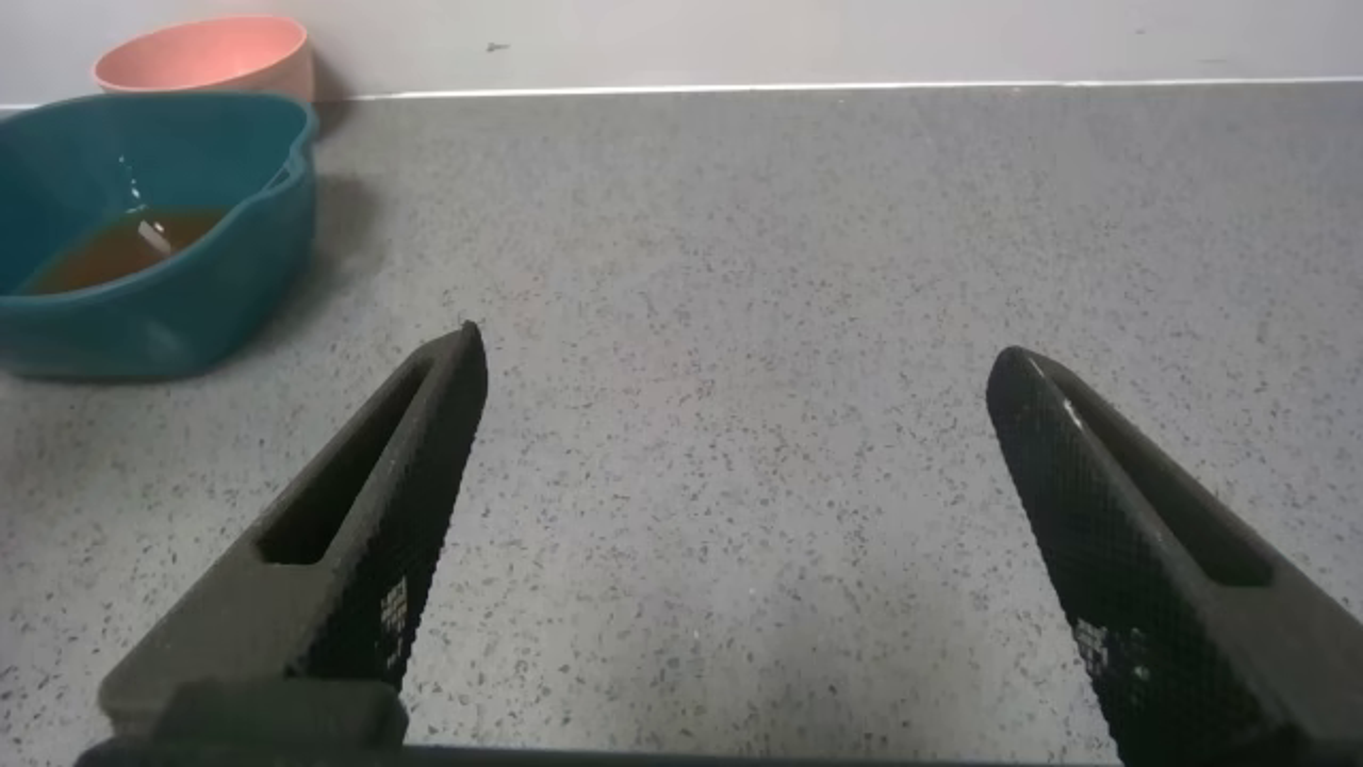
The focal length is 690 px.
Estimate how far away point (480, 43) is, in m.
0.596
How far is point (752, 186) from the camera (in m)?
0.499
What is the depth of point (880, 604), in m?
0.269
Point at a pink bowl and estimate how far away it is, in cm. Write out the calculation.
Location: (203, 54)
Edge pixels: (112, 49), (312, 58)
Size in pixels = √((312 − 112)² + (58 − 49)²) = 200 px
Physical size ≈ 15.4 cm
Distance = focal length × physical size ÷ size in pixels = 690 × 15.4 ÷ 200 = 53.1 cm
